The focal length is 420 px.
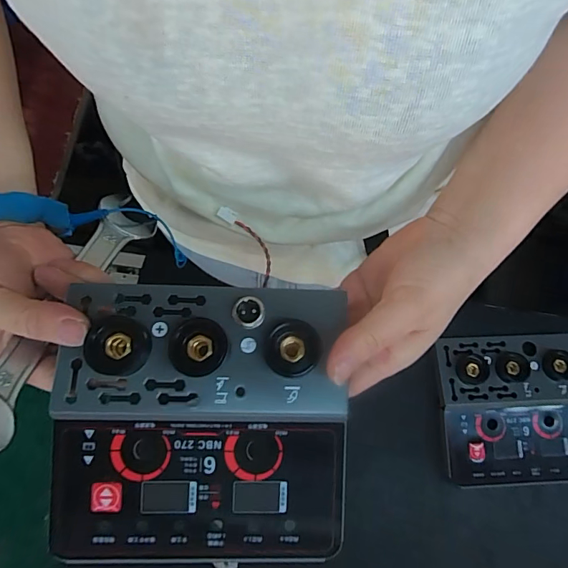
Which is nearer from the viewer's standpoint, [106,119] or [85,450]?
[85,450]

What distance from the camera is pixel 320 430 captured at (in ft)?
0.759

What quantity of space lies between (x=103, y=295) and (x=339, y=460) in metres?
0.160

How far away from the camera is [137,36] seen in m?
0.163

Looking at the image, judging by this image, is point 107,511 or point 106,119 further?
point 106,119

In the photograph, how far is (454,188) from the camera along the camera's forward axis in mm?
254

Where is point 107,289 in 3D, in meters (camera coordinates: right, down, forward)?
(-0.099, 0.003, 0.244)

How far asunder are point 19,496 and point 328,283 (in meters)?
0.389

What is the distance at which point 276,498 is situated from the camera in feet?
0.759

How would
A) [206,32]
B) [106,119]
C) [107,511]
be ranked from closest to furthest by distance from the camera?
[206,32]
[107,511]
[106,119]

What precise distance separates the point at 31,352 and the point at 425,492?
385 millimetres

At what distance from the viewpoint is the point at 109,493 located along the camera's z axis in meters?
0.229

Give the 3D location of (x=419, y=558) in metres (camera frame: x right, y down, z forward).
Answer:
(0.137, 0.276, 0.424)

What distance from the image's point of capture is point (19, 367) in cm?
23.1

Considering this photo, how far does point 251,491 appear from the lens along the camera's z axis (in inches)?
9.09

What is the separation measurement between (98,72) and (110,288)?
113 millimetres

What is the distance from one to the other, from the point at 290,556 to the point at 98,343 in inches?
6.08

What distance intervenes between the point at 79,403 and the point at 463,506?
15.18 inches

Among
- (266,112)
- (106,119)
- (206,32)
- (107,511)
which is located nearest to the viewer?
(206,32)

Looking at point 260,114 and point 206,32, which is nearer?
point 206,32

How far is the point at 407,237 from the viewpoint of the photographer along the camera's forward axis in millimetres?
248

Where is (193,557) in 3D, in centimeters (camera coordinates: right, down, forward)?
(-4.8, 14.7, 23.2)

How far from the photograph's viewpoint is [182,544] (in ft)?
0.754
